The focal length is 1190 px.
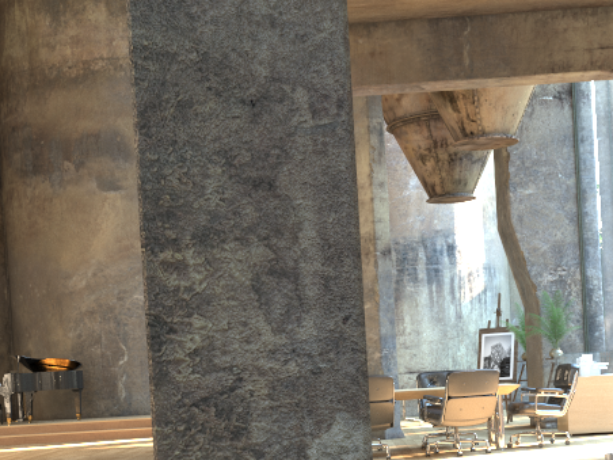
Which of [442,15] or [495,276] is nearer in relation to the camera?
[442,15]

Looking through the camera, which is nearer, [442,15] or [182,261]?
[182,261]

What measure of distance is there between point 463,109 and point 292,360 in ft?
41.2

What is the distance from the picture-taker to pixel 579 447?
1242cm

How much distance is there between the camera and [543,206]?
16.6 meters

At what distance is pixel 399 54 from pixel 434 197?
9.35 m

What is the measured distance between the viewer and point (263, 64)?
97.8 inches

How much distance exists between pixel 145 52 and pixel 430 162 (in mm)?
17017

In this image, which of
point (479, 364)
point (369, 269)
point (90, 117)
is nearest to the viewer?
point (369, 269)

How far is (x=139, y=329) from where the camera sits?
77.6 feet

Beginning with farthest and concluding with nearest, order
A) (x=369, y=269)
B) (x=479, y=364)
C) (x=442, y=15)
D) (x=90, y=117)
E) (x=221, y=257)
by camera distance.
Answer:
(x=90, y=117), (x=479, y=364), (x=369, y=269), (x=442, y=15), (x=221, y=257)

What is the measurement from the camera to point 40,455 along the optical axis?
1697cm

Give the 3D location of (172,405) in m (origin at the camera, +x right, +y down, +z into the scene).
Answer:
(-0.27, 0.35, 2.41)

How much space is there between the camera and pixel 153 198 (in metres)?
2.46

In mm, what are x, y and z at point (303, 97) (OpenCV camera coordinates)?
(-7, -263, 2472)

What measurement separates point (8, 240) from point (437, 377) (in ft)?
44.9

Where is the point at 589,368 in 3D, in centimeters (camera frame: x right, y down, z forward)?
(661, 322, 2766)

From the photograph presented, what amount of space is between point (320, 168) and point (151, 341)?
19.3 inches

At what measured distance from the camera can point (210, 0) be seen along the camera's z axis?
2.50m

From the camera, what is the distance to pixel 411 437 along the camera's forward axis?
16020mm

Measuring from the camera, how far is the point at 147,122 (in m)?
2.48

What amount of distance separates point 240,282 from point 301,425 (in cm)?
31

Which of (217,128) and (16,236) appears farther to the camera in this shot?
(16,236)
